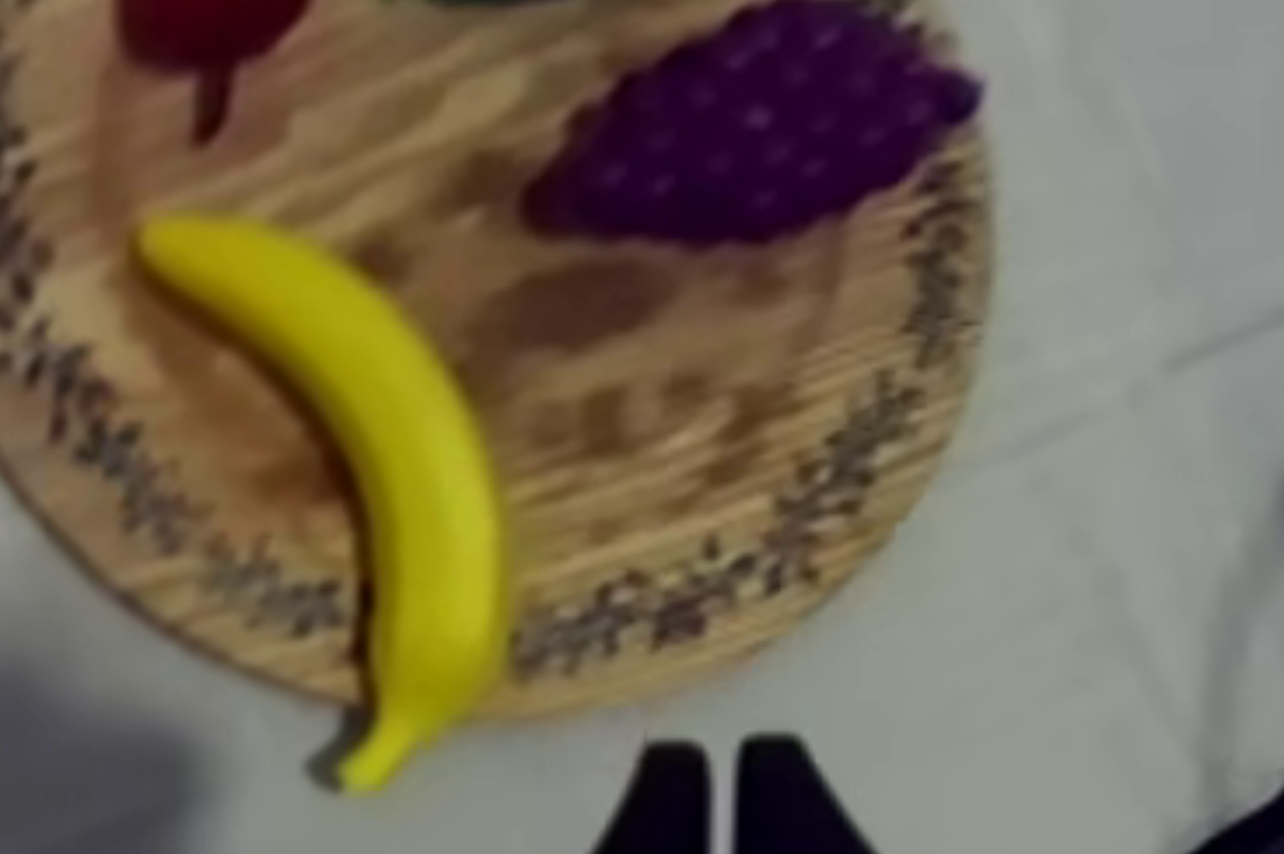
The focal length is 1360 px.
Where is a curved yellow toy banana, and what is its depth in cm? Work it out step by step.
Location: (292, 299)
Endpoints: (266, 228), (455, 718)
Span in the image = sqrt((455 - 266)**2 + (718 - 228)**2) = 525 px
True span ~ 14.0 cm
Distance = focal length * true span / span in the image = 1360 * 14.0 / 525 = 36.3 cm
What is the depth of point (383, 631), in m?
0.342
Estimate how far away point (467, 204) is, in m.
0.385
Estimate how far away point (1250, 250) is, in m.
0.501
